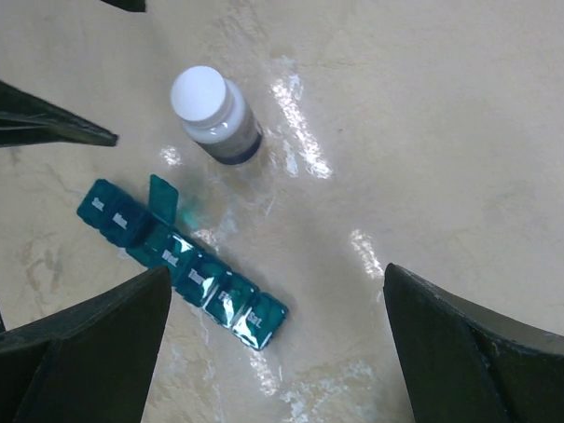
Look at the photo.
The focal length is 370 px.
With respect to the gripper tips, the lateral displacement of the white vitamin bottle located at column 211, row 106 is 4 cm left.
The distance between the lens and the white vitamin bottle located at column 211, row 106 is 24 cm.
